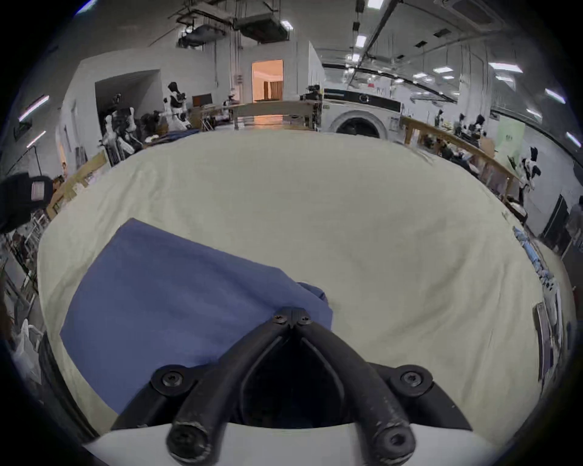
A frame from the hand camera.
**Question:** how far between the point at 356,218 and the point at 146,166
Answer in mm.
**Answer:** Around 658mm.

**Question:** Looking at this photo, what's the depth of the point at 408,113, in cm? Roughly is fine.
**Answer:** 87cm from the camera.

